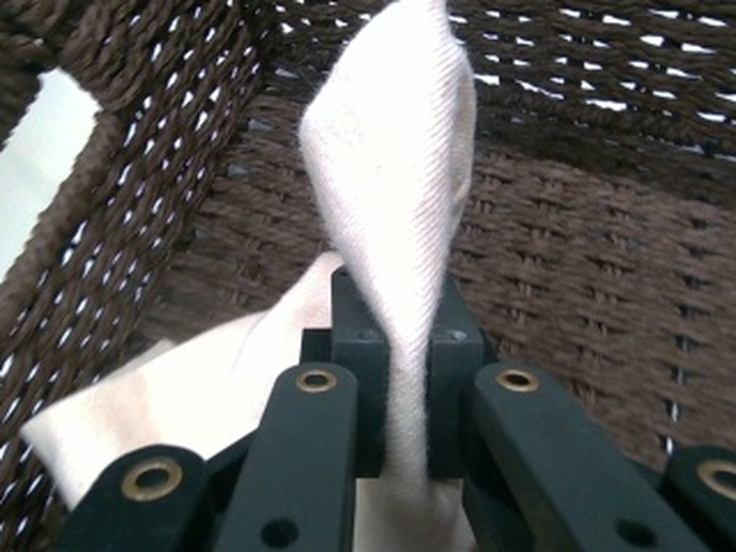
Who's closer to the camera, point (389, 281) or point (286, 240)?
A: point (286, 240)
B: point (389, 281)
B
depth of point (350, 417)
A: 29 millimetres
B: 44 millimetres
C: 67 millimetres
C
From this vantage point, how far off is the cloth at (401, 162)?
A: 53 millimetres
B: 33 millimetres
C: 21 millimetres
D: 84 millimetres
D
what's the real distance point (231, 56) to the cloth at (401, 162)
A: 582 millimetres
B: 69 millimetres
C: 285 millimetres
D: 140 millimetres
D
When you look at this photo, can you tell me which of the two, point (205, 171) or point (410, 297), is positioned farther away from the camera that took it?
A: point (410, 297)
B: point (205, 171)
B
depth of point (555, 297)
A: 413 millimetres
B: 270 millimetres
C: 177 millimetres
C
